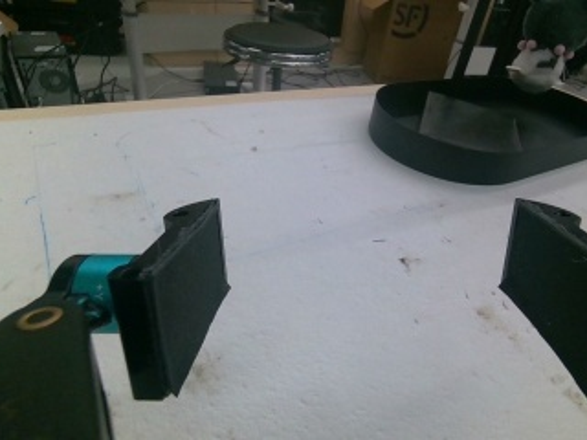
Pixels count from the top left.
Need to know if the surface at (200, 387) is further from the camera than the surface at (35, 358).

yes

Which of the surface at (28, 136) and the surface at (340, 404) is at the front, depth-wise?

the surface at (340, 404)

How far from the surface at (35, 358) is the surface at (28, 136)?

0.304 m

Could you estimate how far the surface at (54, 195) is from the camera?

0.252 m

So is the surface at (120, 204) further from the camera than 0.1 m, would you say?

yes

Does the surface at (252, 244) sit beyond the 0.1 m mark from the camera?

yes

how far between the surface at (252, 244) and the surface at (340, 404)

0.103 m

